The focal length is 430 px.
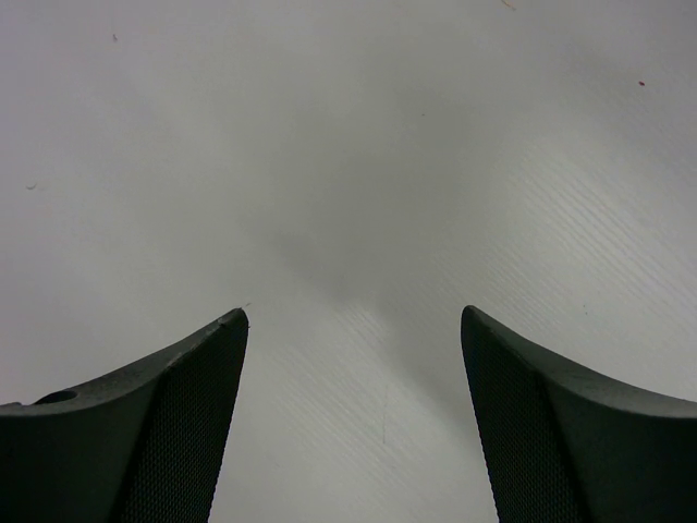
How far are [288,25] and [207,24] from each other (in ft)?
0.190

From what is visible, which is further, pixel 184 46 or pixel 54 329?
pixel 54 329

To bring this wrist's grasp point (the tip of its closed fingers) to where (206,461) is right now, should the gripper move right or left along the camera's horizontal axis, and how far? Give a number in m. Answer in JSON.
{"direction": "left", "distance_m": 0.036}

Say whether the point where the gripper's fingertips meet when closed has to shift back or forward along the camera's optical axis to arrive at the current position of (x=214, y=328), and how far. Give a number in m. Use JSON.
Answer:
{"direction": "back", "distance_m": 0.027}

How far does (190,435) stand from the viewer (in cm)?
9.8

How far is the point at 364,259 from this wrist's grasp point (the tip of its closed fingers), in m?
0.147

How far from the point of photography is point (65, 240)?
1.057 feet

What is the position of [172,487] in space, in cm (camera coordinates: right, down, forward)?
(-3.8, 4.7, 8.9)

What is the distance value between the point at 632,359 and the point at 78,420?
314 mm

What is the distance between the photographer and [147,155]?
1.009 ft

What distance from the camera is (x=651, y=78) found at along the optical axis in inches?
10.30

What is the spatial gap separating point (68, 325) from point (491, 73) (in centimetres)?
35.9

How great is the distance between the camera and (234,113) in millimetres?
297

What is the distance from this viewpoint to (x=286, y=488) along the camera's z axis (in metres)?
0.317

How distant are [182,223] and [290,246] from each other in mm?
82

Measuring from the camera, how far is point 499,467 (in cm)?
10.9

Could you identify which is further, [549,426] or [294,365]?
[294,365]

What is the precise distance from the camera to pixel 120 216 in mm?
315

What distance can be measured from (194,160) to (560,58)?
0.832 ft

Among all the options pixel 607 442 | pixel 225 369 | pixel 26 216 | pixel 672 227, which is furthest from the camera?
pixel 26 216

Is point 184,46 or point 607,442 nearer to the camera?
point 607,442

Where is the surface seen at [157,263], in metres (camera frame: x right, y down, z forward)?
(-0.146, 0.000, 0.314)

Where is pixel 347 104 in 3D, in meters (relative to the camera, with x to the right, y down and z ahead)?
(-0.004, -0.107, 0.286)

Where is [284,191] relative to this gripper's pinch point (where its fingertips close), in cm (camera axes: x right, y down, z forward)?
(-4.7, -6.9, 14.8)

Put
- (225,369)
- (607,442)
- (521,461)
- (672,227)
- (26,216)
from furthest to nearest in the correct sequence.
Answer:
(26,216)
(672,227)
(225,369)
(521,461)
(607,442)

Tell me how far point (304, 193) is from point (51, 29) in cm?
22.4

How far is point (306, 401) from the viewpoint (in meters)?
0.309
